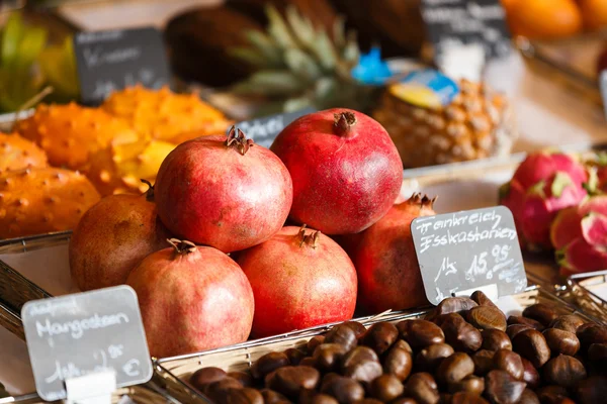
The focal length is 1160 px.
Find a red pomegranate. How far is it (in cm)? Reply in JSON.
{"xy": [224, 192], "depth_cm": 75.6}
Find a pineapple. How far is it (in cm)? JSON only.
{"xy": [449, 126], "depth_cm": 116.1}
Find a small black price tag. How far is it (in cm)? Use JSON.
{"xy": [468, 253], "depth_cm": 83.5}
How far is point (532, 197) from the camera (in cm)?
98.7
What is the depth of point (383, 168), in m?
0.802
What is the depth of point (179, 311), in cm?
73.9
